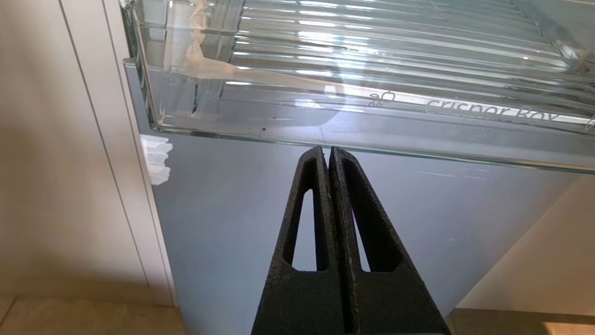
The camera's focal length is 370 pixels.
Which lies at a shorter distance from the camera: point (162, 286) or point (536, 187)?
point (536, 187)
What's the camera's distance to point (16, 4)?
approximately 434 millimetres
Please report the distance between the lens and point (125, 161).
approximately 621 millimetres
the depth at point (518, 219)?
approximately 607 millimetres
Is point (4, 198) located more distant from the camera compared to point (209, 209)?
yes
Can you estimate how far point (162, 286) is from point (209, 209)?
approximately 479 millimetres
